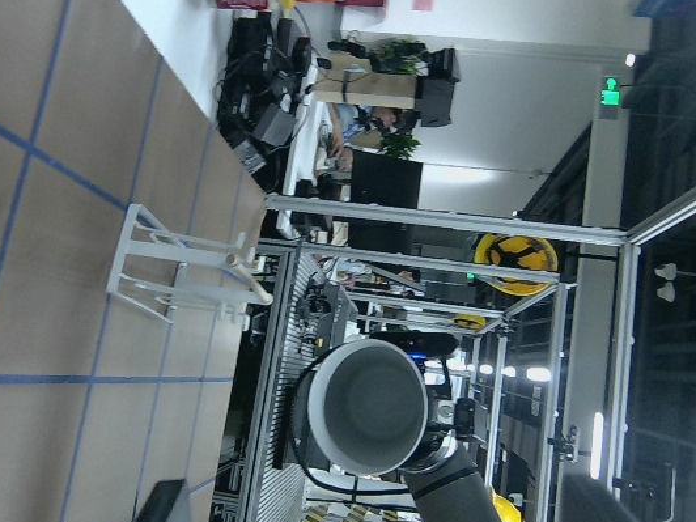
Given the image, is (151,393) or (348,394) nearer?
(348,394)

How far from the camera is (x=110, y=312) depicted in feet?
2.753

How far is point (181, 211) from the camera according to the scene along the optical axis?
1.046 meters

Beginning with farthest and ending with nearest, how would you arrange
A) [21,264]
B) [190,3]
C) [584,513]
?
[190,3] → [21,264] → [584,513]

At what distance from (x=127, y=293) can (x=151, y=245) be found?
0.096m

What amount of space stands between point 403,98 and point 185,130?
5.283 ft

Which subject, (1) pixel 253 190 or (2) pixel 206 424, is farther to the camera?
(1) pixel 253 190

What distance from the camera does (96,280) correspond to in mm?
792

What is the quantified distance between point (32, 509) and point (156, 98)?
0.582 m

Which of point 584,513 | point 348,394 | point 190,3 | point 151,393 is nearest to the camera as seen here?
point 584,513

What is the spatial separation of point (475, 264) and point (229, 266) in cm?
142.5

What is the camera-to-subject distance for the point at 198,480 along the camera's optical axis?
1.316m

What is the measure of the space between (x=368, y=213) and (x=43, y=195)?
0.996 m

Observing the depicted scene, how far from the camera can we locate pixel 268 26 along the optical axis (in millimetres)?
1337

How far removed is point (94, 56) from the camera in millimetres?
725

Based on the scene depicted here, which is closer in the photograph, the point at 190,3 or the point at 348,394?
the point at 348,394

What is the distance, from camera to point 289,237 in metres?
2.226

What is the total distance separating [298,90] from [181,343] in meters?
0.715

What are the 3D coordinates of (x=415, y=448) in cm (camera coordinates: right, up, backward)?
(5.1, -14.2, -46.1)

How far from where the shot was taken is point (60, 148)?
678 millimetres

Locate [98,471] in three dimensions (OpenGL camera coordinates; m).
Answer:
(-0.360, -0.305, -0.859)

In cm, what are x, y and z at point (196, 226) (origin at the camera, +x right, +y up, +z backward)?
(-28.3, 6.4, -112.7)

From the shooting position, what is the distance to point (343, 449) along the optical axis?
0.459 m
